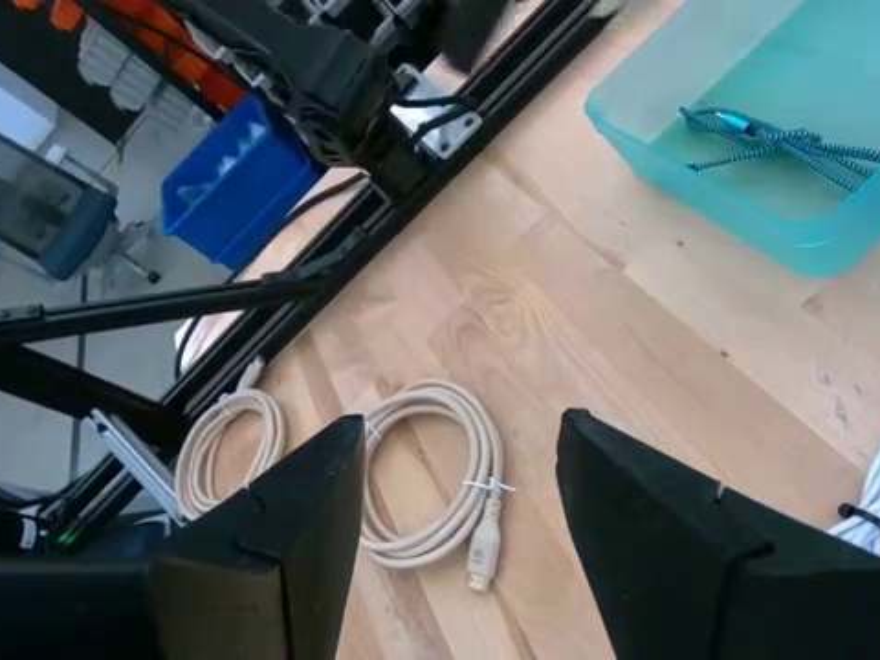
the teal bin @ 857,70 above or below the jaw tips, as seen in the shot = above
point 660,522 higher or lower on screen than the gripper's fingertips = lower
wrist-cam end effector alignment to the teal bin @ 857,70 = 10.7 inches right and 3.2 inches up
